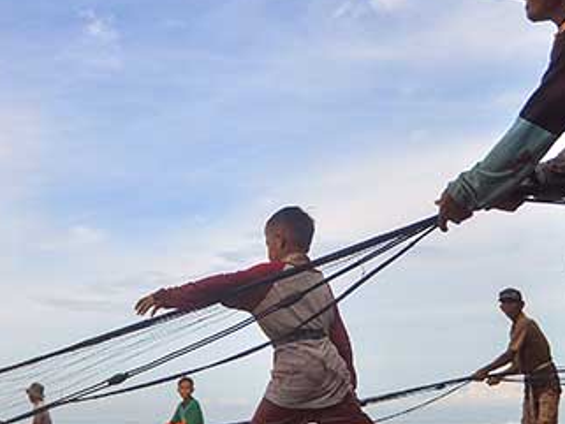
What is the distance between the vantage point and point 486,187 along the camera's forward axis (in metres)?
3.68

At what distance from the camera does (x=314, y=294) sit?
5456 millimetres

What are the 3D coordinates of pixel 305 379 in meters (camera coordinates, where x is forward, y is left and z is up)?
(5.22, -0.11, -0.88)

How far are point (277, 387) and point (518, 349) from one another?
6.17m

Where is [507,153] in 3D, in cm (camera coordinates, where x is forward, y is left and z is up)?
(359, -77, 20)

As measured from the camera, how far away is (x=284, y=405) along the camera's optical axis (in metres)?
5.23

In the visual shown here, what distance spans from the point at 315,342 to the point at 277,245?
1.94 ft

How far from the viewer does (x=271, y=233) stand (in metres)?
5.55

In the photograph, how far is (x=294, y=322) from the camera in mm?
5300

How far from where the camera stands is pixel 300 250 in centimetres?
556

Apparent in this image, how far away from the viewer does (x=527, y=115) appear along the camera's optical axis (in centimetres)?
357

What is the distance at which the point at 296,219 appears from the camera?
5.54 metres

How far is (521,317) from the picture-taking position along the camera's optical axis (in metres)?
11.0

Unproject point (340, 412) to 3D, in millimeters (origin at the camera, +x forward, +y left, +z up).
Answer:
(5402, -298, -1082)
